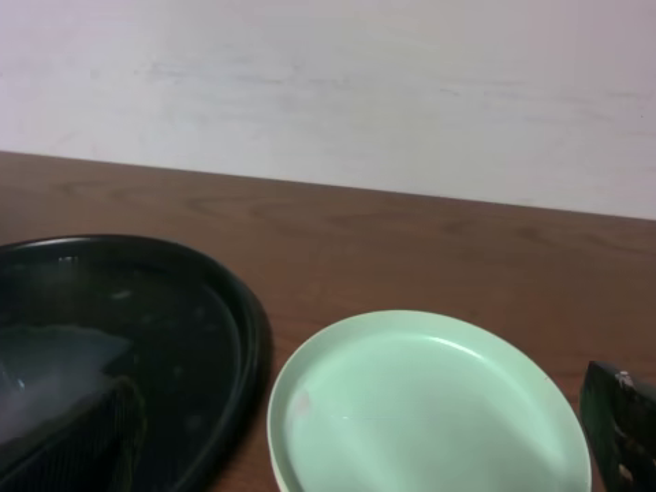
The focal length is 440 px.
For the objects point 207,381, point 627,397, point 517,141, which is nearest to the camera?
point 627,397

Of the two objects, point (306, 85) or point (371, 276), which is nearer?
point (371, 276)

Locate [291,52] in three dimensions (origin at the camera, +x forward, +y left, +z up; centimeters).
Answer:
(56.7, 4.5, 24.7)

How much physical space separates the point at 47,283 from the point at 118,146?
344 millimetres

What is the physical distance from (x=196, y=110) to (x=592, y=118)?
521mm

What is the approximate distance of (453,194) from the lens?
60.6 cm

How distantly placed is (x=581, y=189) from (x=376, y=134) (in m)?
0.28

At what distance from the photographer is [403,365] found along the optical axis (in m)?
0.32

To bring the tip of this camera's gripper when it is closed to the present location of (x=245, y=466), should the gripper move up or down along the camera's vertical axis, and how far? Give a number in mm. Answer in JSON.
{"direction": "down", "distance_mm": 96}

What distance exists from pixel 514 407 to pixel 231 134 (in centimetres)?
51.2

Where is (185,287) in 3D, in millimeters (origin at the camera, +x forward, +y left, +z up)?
(412, 130, -38)

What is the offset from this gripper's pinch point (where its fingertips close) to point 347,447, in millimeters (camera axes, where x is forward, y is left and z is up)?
(172, -8, -87)

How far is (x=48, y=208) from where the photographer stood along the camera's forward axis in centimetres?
56.5

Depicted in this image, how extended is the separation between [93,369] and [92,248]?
165 millimetres

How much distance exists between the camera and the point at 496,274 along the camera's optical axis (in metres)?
0.45

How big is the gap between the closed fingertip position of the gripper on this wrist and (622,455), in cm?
5.3

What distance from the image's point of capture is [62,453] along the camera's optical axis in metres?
0.07

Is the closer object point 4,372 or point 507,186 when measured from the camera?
point 4,372

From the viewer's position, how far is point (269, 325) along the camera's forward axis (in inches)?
14.81

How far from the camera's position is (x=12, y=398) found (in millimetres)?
304

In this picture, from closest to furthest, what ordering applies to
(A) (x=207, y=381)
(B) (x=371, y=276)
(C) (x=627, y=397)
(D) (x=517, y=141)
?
1. (C) (x=627, y=397)
2. (A) (x=207, y=381)
3. (B) (x=371, y=276)
4. (D) (x=517, y=141)

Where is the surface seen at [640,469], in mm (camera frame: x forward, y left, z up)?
(78, -57, -41)

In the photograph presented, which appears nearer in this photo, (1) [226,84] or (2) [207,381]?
(2) [207,381]

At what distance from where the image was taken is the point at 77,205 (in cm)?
57.4

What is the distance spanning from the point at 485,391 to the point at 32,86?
75.3cm

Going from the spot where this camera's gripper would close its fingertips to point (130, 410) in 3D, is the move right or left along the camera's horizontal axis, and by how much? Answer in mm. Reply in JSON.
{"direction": "left", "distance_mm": 45}

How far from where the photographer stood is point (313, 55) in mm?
563
